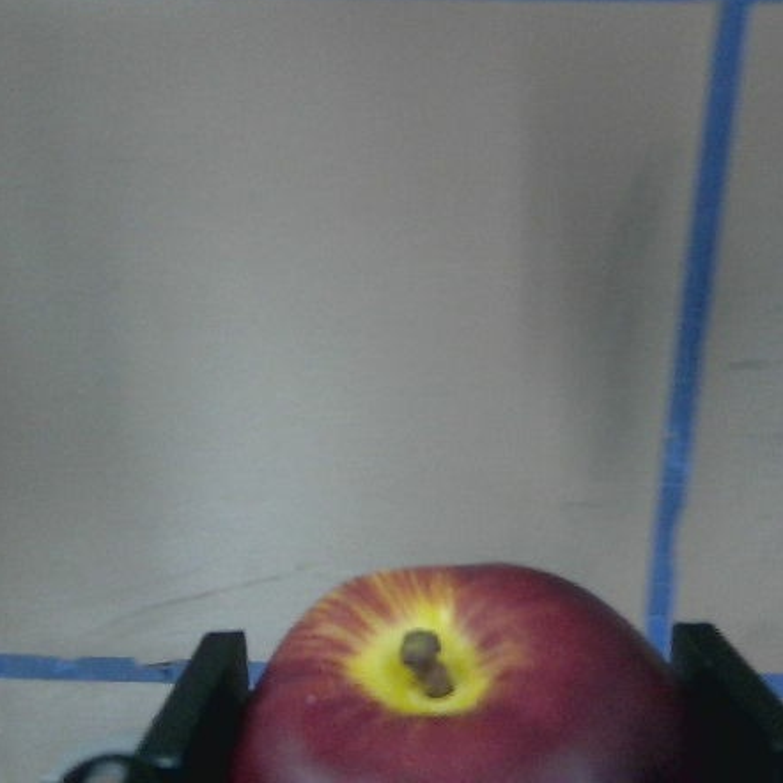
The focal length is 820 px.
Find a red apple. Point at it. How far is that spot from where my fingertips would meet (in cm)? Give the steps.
Where the fingertips would meet: pixel (453, 654), depth ≈ 16.0 cm
Red apple: pixel (473, 672), depth ≈ 13.7 cm
Forward = object depth − fingertip depth = 13.7 − 16.0 = -2.3 cm
Right of the fingertips ≈ 0.2 cm
Down from the fingertips ≈ -0.5 cm
Straight-line distance = √(forward² + right² + down²) = √((-2.3)² + 0.2² + (-0.5)²) = 2.4 cm
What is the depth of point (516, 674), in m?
0.136
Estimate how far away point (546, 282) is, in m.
0.302
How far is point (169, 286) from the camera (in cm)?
30.4
